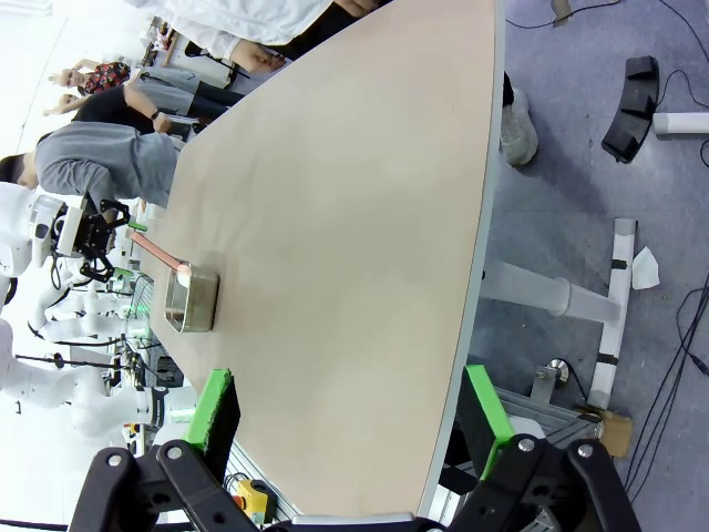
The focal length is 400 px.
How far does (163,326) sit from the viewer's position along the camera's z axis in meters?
1.011

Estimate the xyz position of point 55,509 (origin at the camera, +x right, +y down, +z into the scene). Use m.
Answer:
(-2.724, 2.136, 2.417)

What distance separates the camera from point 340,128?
443 millimetres

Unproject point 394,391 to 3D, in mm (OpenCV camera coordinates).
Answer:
(31, 97, 320)

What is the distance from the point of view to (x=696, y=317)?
29.15 inches

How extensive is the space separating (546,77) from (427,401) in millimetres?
1284

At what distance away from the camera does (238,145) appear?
0.720 metres

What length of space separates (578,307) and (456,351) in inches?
23.38

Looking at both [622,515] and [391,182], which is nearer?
[622,515]

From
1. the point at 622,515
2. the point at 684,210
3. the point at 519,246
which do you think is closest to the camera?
the point at 622,515

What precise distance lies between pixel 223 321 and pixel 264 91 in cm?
41.9

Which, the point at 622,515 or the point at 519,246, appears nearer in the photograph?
the point at 622,515

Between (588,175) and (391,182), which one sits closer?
(391,182)

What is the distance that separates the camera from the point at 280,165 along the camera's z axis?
55.1 cm

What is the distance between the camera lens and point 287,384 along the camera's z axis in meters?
0.452

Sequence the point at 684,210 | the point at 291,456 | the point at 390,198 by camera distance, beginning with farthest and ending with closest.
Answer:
the point at 684,210 → the point at 291,456 → the point at 390,198

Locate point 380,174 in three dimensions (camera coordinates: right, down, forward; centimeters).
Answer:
(2.3, -9.4, 37.5)

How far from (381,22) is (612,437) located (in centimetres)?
103.7

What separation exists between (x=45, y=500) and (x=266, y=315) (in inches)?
152.20

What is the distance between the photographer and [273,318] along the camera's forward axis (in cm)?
50.1

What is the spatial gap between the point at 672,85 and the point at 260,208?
1.153m

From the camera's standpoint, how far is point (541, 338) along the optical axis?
1.079 metres

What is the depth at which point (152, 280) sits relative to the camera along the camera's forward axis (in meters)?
2.178
